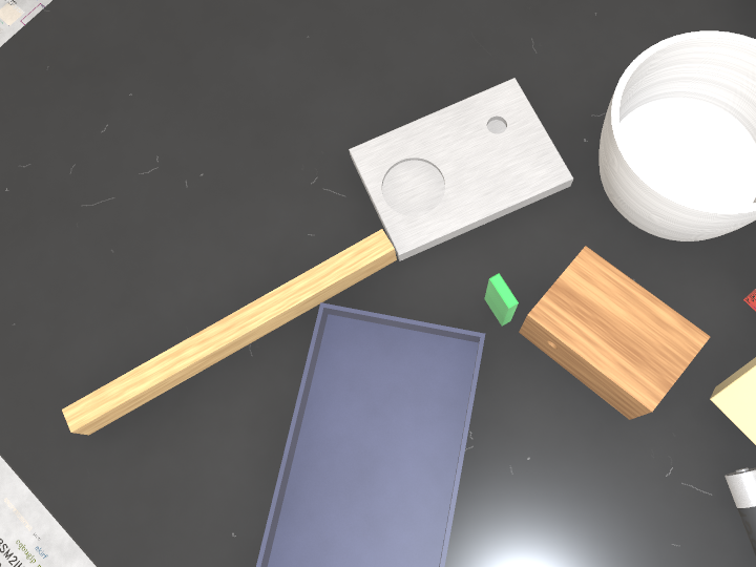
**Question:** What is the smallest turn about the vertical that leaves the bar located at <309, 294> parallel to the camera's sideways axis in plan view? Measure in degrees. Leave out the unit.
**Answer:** 30

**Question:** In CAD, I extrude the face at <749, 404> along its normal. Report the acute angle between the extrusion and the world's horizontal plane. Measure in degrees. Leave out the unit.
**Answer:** 52

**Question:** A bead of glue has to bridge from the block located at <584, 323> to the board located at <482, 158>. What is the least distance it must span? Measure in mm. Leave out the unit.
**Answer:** 56

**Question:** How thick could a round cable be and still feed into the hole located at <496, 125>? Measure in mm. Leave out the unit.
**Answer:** 15

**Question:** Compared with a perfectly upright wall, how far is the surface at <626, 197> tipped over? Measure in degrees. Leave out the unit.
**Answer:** 6

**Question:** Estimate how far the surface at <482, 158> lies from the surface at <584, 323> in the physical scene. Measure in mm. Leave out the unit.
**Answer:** 147

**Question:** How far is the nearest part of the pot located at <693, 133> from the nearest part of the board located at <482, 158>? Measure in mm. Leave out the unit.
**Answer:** 19

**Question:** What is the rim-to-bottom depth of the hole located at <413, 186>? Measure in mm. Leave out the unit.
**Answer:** 4

